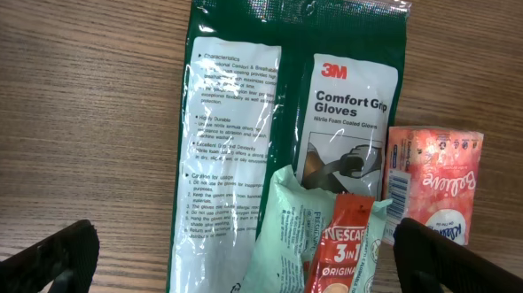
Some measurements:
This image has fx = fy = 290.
How far is it, along the gripper's heading, from the fingertips to the pink tissue pack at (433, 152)? Use inches. Leave out the unit.
=> 3
Where is the pink tissue pack left-right relative to the gripper fingers, and how far? Use inches. Leave out the unit. Count right as positive.
=> 4
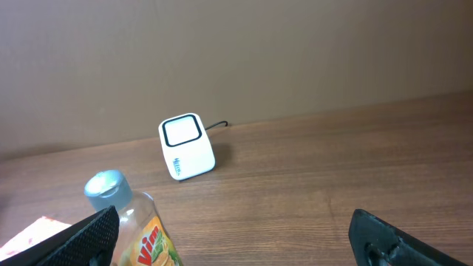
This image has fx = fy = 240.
How far is it, along the gripper's heading, from the fingertips to the white barcode scanner? Use inches. Leave out the unit.
=> 13
Where is the bottle left-right relative to the gripper fingers, and how far? Use inches. Leave out the unit. Positive means right.
=> -3
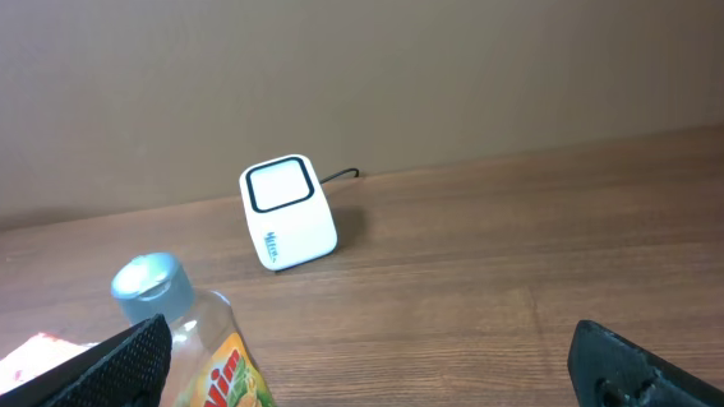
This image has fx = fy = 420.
How far is it, along the gripper's heading, from the fingertips to the bottle? Use inches. Leave out the unit.
=> 3
Where is the white barcode scanner left-right relative to the gripper fingers, and how far? Use inches. Leave out the unit. Use signs: + is right.
=> -3
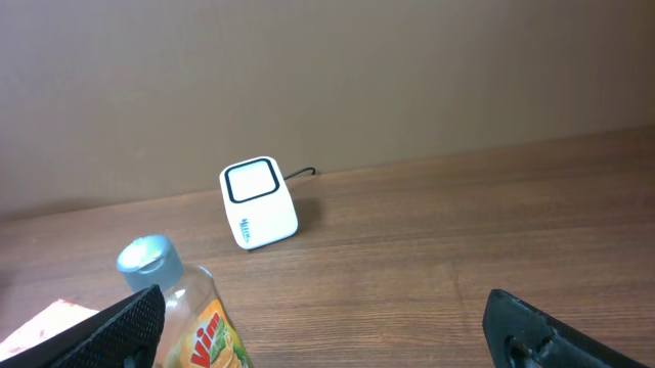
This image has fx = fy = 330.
How far is it, along the gripper's heading, from the fingertips to the bottle? Use inches. Leave out the unit.
=> 3
Where is the bottle left-right relative to the gripper fingers, and how far? Use inches. Leave out the unit. Positive means right.
=> -3
